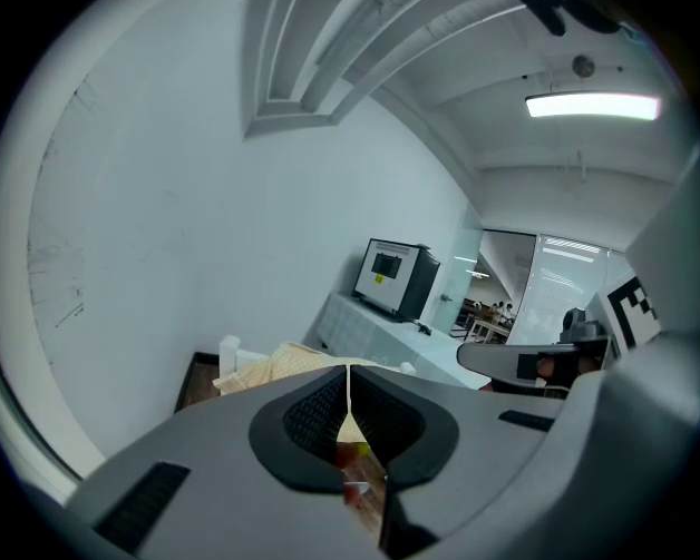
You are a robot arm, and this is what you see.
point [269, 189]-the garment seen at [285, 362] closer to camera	the garment seen at [285, 362]
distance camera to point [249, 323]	1069 millimetres
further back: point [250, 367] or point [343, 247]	point [343, 247]
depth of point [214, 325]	945 millimetres
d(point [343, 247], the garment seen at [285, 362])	1139 millimetres
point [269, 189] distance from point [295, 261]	513 millimetres
